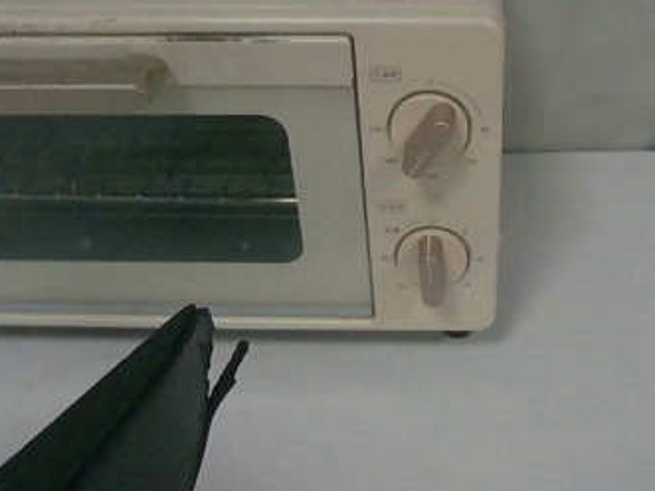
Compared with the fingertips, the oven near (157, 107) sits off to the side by 132 mm to the left.
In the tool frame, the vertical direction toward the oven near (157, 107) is down.
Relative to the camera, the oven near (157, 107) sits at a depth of 351 mm.
